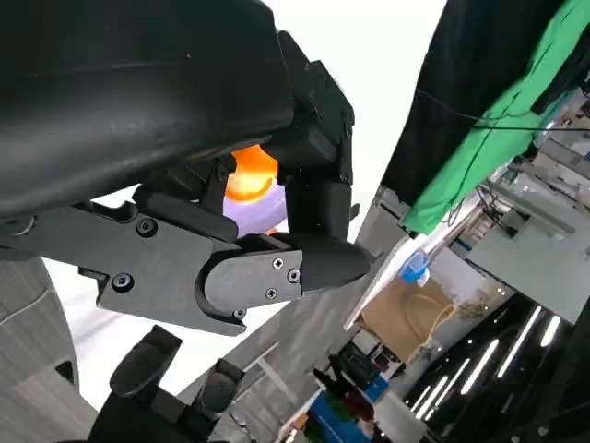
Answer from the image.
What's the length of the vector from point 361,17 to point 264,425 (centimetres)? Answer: 426.0
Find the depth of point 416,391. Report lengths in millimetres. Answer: 5489
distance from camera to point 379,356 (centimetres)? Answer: 543.5
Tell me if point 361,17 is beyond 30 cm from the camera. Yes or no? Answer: yes
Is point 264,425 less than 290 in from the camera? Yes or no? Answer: yes
